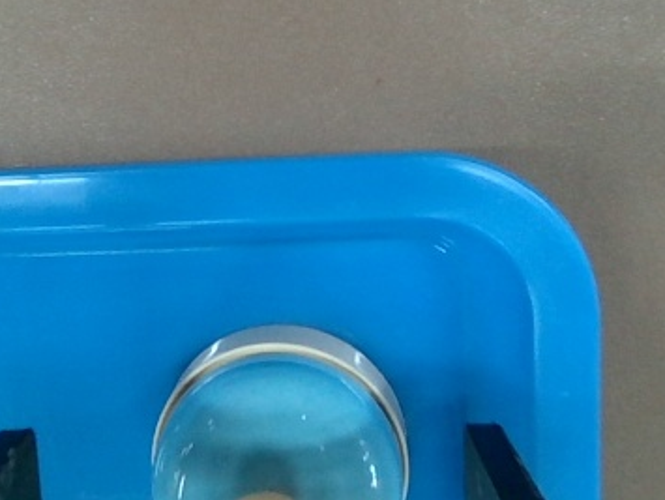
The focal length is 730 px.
the light blue bell seen at x=281, y=467 distance from viewpoint: 15.8 centimetres
the point at x=240, y=186 distance from viewpoint: 15.1 centimetres
the point at x=272, y=15 distance from viewpoint: 17.4 centimetres
